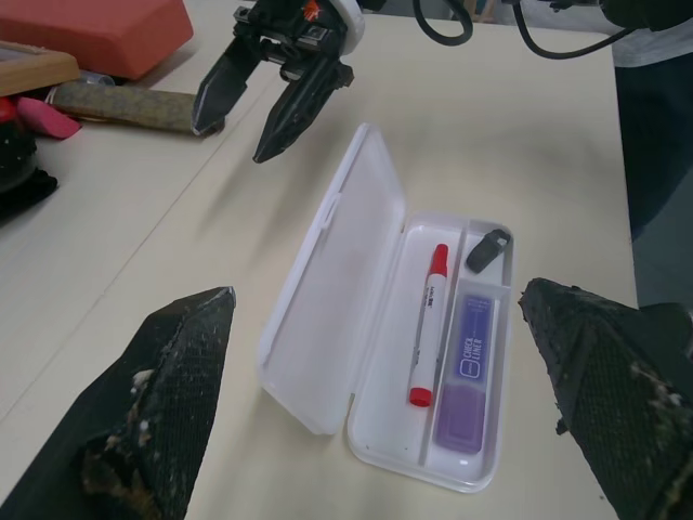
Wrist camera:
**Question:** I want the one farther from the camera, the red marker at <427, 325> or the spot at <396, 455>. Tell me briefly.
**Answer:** It's the red marker at <427, 325>.

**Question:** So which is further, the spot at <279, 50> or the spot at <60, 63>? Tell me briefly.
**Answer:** I'd go with the spot at <60, 63>.

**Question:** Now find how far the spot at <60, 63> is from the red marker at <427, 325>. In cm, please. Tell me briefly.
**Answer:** Close to 50 centimeters.

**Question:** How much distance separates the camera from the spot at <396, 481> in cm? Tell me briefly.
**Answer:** 25 centimeters, roughly.

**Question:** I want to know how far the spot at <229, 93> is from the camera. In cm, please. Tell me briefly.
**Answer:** It's about 31 centimeters away.

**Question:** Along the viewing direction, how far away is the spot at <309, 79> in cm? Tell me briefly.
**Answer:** Its depth is about 27 centimeters.

